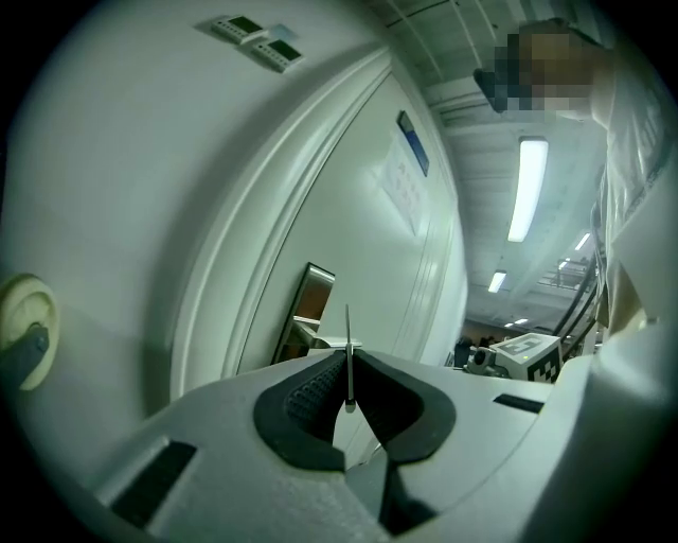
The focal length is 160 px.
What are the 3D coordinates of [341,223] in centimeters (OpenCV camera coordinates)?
(-0.2, -10.5, 33.6)

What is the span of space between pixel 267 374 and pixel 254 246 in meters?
0.186

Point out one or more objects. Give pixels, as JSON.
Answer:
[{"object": "key", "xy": [346, 343]}]

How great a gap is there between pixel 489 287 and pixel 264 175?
391.1cm

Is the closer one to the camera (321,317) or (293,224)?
(293,224)

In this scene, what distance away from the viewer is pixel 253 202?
19.1cm

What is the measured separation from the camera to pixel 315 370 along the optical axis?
0.078 meters

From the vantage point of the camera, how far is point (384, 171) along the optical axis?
41.2cm

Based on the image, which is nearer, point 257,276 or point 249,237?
point 249,237

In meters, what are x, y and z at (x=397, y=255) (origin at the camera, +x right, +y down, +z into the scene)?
(0.187, -0.057, 0.522)

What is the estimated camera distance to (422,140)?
0.578 meters

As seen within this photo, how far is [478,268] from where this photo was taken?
2.432m

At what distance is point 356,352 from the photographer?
102 millimetres

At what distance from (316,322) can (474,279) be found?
367.4 centimetres

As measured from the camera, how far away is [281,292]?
26.6cm

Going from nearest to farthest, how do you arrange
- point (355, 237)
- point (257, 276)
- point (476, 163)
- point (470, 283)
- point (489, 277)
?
1. point (257, 276)
2. point (355, 237)
3. point (476, 163)
4. point (489, 277)
5. point (470, 283)

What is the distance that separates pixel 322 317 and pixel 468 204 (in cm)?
202.7

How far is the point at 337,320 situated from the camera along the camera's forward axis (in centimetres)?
37.3
